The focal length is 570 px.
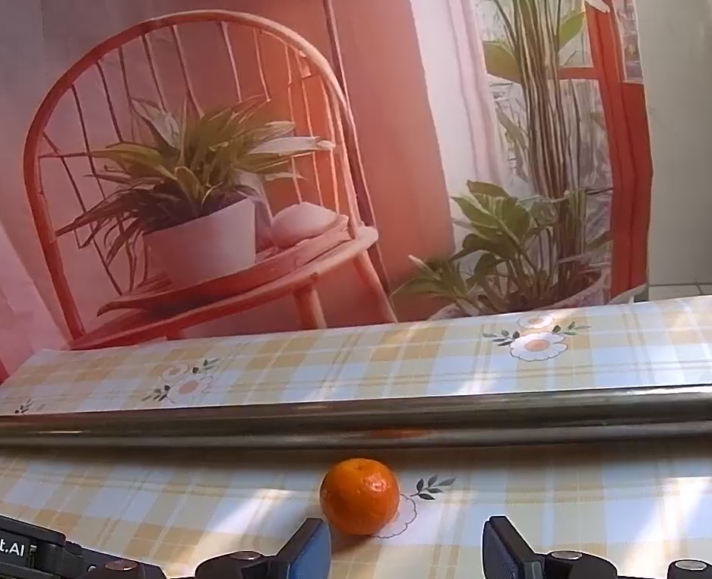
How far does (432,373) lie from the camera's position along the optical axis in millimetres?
369

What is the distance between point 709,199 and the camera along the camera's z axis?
3.738 feet

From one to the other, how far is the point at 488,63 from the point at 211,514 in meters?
0.66

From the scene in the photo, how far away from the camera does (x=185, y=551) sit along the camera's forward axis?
0.903 ft

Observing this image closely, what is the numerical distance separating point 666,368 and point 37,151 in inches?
26.11

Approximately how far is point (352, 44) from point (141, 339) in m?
0.46

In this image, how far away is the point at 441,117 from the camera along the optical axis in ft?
2.41

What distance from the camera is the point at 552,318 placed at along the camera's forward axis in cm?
40.0

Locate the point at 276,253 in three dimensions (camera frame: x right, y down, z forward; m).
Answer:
(-0.100, -0.047, 0.719)

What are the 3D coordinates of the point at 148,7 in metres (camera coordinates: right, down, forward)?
(-0.239, -0.333, 0.567)

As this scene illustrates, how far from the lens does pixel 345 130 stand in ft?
2.30

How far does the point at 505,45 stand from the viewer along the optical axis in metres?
0.72

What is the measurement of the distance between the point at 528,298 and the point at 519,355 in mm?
531

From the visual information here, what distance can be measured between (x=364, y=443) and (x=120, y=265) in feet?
1.60

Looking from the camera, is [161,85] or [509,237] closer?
[161,85]

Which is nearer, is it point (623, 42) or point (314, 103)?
point (314, 103)

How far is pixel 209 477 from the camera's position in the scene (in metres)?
0.33

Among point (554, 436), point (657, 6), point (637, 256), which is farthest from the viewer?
point (657, 6)

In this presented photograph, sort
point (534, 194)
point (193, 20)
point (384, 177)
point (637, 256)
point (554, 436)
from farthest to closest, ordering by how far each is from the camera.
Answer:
point (637, 256)
point (534, 194)
point (384, 177)
point (193, 20)
point (554, 436)

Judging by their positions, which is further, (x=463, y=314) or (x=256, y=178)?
(x=463, y=314)

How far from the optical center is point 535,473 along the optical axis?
0.864 ft

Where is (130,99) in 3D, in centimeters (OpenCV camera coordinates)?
(-26.1, -22.9, 60.0)

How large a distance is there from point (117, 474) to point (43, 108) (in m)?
0.45
